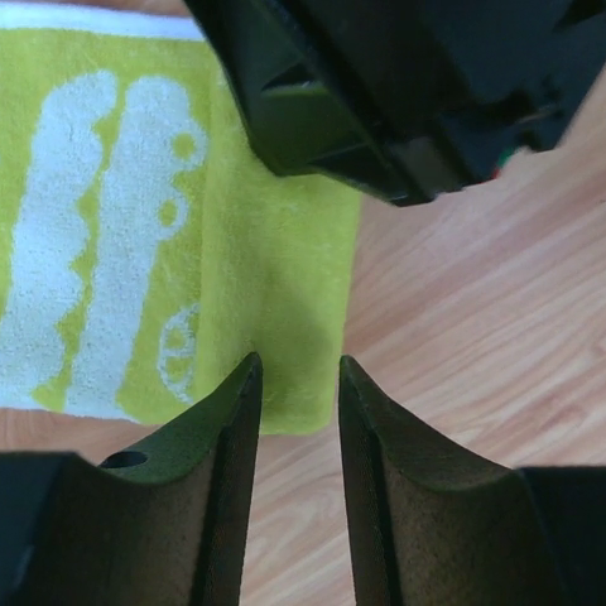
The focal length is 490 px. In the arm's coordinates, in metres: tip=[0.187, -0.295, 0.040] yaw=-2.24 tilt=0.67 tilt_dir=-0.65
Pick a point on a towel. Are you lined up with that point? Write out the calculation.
Towel: pixel (99, 249)
Spot straight below the gripper: (299, 361)
Error right in the picture ≈ -0.064 m
Error up in the picture ≈ 0.036 m
Picture right, in the arm's axes = (cos(yaw), sin(yaw)) = (cos(-2.24), sin(-2.24)) = (-0.620, -0.784)
Picture up, in the arm's axes = (-sin(yaw), cos(yaw)) = (0.784, -0.620)
Move = error right * picture right + error up * picture up = -0.064 * (-0.620, -0.784) + 0.036 * (0.784, -0.620) = (0.068, 0.028) m
Goal = tip + move = (0.187, -0.295) + (0.068, 0.028) = (0.255, -0.267) m
Distance to move = sqrt(0.068^2 + 0.028^2) = 0.074 m
Lined up (within 0.02 m)? 0.074 >= 0.02, so no
